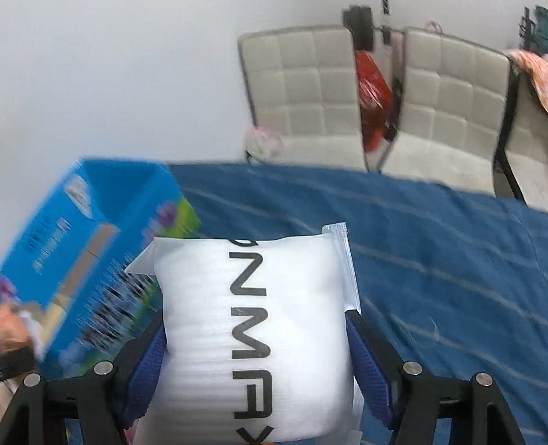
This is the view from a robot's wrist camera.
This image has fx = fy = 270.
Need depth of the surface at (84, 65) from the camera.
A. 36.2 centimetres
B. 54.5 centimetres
A
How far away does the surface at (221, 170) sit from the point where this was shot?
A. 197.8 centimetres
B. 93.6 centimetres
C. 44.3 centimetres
C
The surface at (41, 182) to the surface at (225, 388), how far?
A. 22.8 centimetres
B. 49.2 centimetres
B
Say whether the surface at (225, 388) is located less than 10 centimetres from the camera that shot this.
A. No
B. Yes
B
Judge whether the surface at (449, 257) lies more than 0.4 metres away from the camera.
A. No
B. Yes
A
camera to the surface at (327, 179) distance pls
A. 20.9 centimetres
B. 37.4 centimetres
B
